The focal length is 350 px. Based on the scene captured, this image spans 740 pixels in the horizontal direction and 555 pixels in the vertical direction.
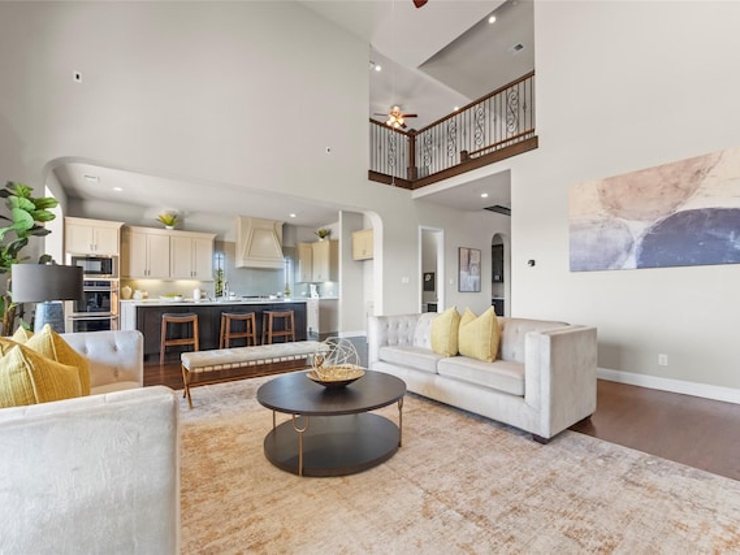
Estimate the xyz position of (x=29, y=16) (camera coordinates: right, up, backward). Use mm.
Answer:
(-3347, 2580, -3603)

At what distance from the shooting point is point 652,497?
1.74 m

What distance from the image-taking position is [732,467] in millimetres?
2006

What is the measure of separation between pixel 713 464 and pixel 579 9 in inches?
197

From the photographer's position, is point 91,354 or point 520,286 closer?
point 91,354

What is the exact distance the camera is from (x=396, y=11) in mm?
5408

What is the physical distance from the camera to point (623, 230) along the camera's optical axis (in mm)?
3742

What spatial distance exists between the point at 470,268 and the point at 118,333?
6.62 metres

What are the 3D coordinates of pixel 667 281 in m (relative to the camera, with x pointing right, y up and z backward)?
(3.13, -0.04, -3.45)

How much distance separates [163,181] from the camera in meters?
5.89

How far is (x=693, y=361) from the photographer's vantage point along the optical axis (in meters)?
3.31

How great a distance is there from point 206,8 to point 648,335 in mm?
6648

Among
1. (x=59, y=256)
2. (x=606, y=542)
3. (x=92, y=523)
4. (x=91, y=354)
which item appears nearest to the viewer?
(x=92, y=523)

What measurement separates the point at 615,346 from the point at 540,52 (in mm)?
3974

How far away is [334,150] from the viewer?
567 cm

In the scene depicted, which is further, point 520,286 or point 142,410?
point 520,286

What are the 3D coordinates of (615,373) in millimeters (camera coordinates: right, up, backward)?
(2886, -1127, -3891)

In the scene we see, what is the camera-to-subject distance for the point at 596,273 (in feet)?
13.2

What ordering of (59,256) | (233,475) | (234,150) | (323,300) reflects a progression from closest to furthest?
(233,475) < (234,150) < (59,256) < (323,300)

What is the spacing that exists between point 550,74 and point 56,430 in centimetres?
571

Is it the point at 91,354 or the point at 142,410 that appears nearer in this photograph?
the point at 142,410

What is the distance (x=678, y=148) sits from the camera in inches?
134

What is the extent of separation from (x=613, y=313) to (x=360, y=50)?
18.9 feet
